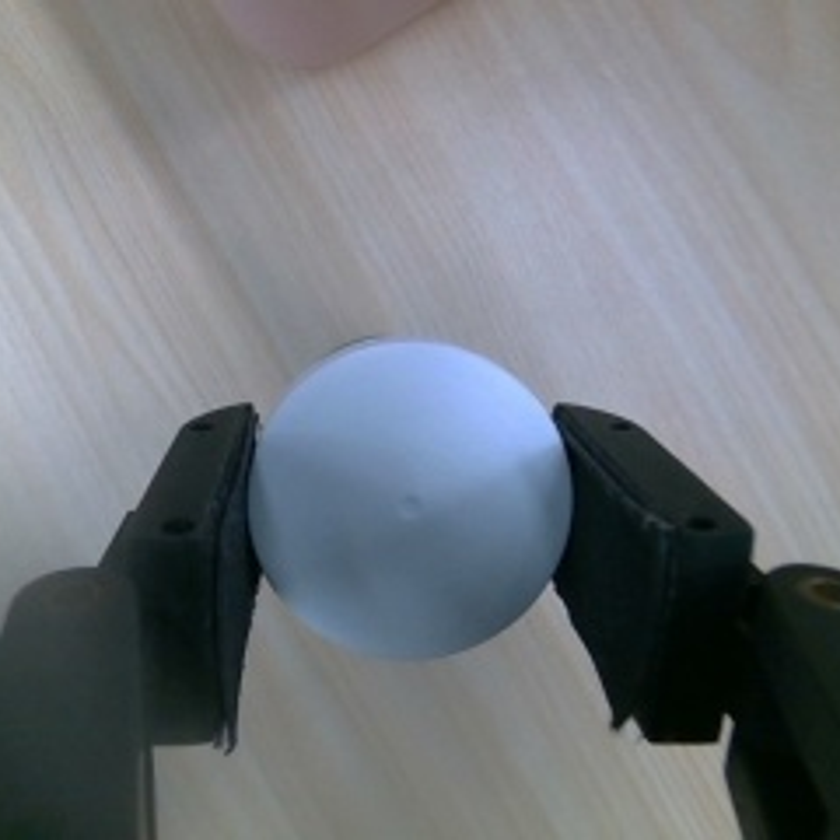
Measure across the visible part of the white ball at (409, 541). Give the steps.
Real size ≈ 3.8 cm
Edges: (409, 341), (409, 656)
Size in the image = 656 - 341 = 315 px
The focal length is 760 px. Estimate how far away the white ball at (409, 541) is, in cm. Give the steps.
Depth = focal length * real size / size in the image = 760 * 3.8 / 315 = 9.2 cm
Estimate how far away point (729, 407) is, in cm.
18.6
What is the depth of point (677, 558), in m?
0.07
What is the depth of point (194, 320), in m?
0.19
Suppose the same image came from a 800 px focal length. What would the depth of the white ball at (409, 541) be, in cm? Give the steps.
Depth = focal length * real size / size in the image = 800 * 3.8 / 315 = 9.7 cm
